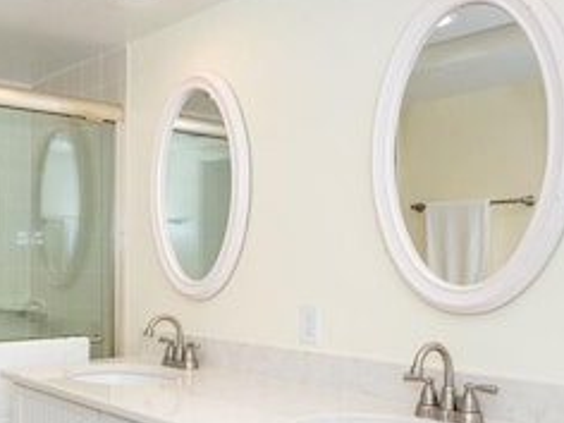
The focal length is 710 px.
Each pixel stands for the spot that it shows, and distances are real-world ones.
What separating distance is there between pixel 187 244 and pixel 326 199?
70 centimetres

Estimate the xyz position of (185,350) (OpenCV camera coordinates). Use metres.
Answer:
(-0.34, 0.48, 2.40)

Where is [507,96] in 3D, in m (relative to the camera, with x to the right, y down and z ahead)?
(0.51, -0.26, 1.71)

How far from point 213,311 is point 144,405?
0.68 m

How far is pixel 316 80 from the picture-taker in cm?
212

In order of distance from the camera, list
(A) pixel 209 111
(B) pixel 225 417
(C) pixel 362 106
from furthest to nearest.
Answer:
(A) pixel 209 111 > (C) pixel 362 106 > (B) pixel 225 417

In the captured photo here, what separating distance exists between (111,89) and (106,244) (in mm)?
660

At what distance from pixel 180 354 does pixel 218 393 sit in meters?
0.50

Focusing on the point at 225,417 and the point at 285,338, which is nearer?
the point at 225,417

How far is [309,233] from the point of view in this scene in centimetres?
211

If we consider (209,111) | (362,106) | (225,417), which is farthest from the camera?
(209,111)

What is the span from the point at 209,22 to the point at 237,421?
4.79ft

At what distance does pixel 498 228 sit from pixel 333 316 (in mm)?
545

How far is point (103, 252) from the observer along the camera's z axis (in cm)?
281

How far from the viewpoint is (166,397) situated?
1865 millimetres

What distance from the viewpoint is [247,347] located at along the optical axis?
2.25 metres

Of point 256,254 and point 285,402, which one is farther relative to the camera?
point 256,254

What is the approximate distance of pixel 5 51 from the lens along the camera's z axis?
297cm

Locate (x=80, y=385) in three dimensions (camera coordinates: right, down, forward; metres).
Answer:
(-0.60, 0.52, 2.04)

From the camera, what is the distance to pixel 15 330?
2476mm

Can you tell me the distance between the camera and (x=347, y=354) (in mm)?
1958

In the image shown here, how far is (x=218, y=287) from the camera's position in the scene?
2387mm

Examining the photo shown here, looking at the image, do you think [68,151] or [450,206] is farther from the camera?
[68,151]
